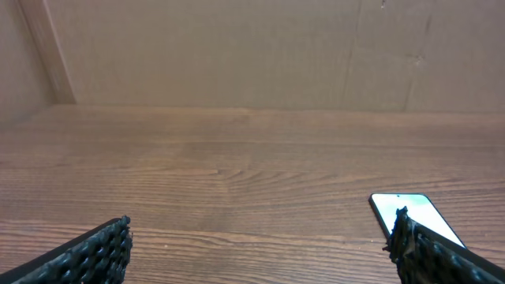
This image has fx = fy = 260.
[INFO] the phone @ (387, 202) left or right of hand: Right
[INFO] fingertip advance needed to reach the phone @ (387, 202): 0.19 m
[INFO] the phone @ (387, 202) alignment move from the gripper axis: 0.18 m to the right and 0.15 m down
